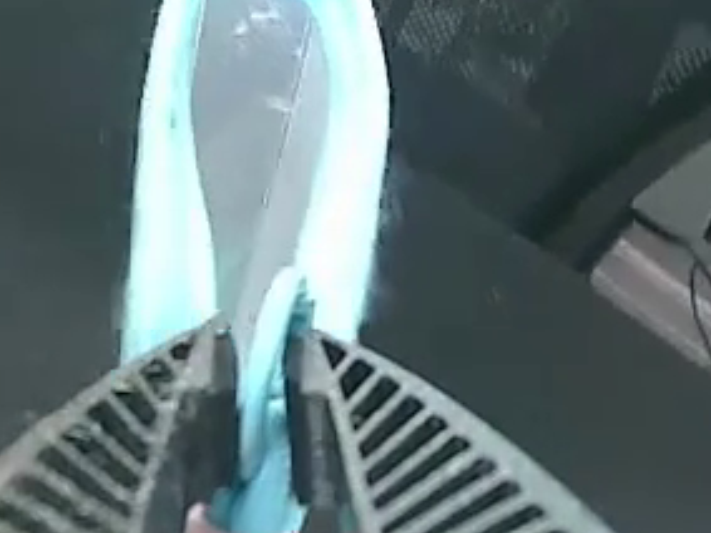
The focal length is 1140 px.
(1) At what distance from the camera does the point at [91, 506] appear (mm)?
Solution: 100 millimetres
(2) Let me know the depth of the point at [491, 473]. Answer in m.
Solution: 0.105 metres
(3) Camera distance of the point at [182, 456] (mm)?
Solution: 117 millimetres
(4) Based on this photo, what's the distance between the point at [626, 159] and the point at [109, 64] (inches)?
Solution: 9.3 inches
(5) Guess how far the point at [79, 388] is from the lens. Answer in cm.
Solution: 36.6 centimetres
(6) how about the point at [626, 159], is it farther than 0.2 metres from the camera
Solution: Yes
